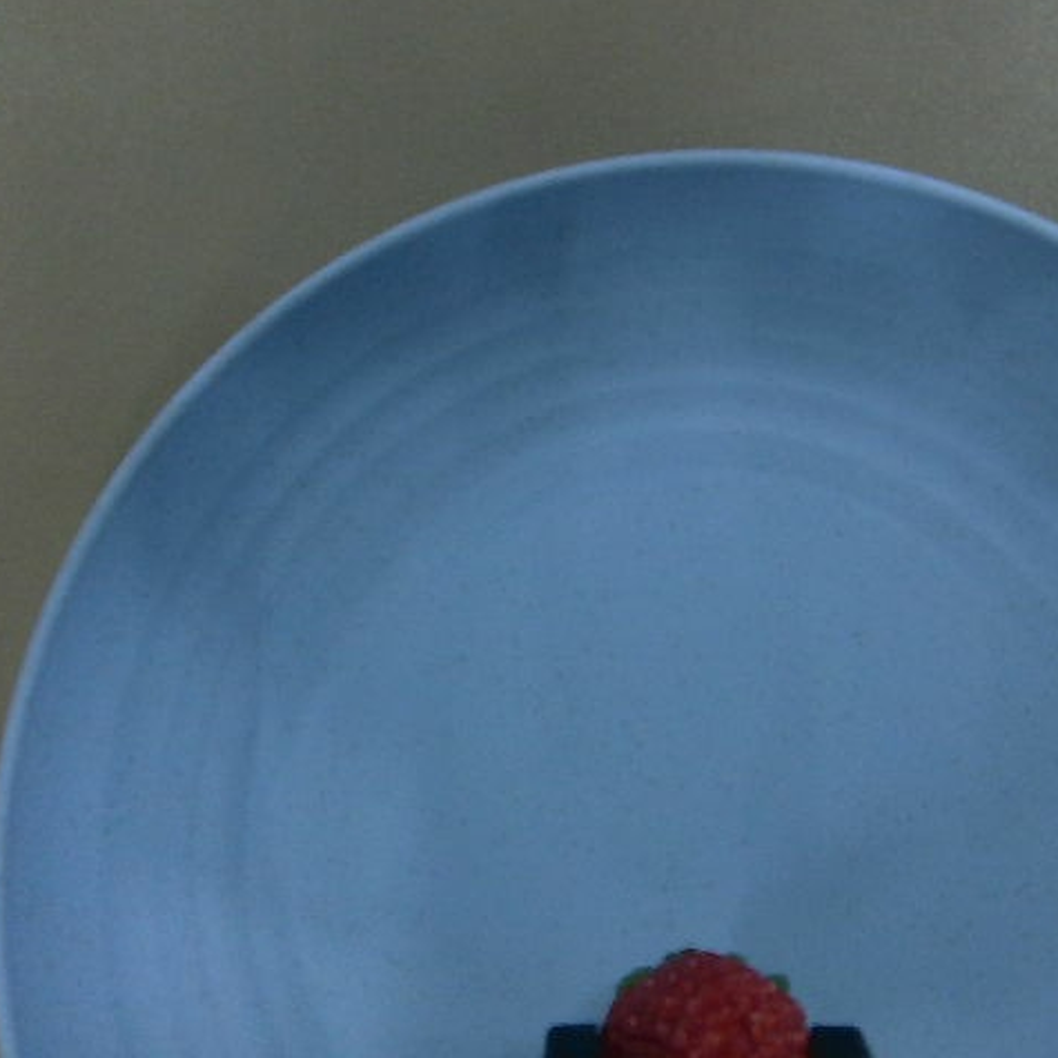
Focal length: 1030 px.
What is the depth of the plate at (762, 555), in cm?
17.1
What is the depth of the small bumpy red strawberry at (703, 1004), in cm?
15.0
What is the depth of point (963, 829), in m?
0.17
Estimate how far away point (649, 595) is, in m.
0.18
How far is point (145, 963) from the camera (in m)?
0.17
